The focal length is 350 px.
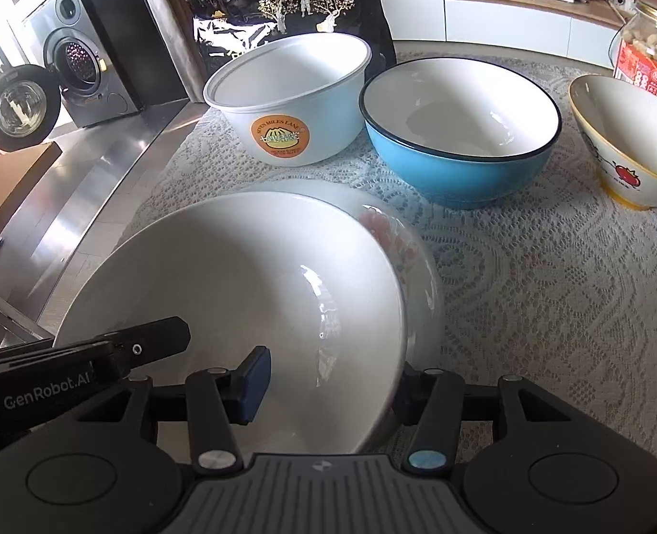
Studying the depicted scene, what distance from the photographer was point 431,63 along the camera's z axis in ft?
0.82

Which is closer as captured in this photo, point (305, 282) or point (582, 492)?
point (582, 492)

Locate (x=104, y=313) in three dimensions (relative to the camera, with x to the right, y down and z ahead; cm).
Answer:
(-10.8, 2.2, 14.7)

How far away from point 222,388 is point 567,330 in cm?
19.6

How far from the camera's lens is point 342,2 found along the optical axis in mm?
284

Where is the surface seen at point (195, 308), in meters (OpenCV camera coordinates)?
(-0.067, 0.021, 0.172)

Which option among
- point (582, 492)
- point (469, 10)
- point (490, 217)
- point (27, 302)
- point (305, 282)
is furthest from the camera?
point (469, 10)

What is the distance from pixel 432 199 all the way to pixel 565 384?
0.16 m

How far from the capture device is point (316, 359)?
157 millimetres

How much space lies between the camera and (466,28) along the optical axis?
122.5 centimetres

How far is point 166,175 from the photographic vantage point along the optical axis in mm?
346

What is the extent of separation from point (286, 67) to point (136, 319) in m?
0.29

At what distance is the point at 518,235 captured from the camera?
226 millimetres

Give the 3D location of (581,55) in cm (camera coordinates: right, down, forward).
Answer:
(115.4, -96.4, 110.4)

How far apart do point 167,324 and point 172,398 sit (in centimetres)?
7.3

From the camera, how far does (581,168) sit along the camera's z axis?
251 mm

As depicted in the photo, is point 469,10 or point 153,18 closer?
point 153,18

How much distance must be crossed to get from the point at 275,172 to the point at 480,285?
0.650ft

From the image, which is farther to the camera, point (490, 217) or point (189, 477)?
point (490, 217)

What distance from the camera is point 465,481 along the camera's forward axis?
4.8cm

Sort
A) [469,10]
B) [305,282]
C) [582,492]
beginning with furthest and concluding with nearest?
[469,10] → [305,282] → [582,492]

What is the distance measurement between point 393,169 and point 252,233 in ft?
0.35

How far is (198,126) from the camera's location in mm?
395
